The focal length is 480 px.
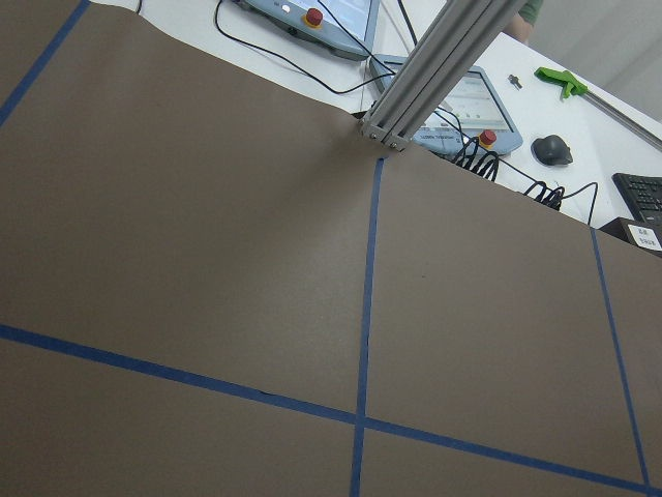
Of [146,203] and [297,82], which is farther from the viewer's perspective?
[297,82]

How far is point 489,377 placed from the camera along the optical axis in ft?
1.81

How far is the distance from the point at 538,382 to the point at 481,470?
0.484 feet

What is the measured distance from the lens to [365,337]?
1.657 ft

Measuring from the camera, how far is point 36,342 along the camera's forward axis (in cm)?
37.4

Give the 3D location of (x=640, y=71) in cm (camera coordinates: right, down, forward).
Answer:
(141.2, -81.9, 218.3)

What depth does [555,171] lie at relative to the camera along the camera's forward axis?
40.67 inches

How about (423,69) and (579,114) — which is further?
(579,114)

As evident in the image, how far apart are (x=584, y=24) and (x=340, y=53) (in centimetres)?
216.3

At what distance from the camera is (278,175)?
0.56 m

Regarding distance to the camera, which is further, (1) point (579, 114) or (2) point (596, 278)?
(1) point (579, 114)

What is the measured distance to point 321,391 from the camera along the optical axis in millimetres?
455

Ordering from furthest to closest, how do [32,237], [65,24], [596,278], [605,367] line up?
[596,278] > [605,367] > [65,24] > [32,237]

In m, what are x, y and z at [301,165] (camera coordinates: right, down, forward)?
(-0.036, -0.104, 0.581)

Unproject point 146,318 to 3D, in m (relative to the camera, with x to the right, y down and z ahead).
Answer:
(-0.161, 0.058, 0.419)

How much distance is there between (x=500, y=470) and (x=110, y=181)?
0.49 metres

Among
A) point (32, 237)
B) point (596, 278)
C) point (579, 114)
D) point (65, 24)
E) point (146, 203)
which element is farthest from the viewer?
point (579, 114)

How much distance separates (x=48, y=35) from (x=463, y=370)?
0.58 metres

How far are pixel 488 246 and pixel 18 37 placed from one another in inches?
23.82

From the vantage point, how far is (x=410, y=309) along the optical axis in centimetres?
54.9

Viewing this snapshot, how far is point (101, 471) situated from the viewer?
13.86 inches

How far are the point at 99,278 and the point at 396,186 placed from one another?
37.6cm

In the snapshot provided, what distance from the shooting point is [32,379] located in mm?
361
